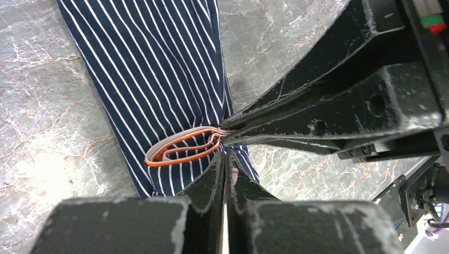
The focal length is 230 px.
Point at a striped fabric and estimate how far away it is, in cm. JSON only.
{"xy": [147, 41], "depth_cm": 15.8}
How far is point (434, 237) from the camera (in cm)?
41.6
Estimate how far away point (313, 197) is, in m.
0.254
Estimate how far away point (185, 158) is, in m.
0.164
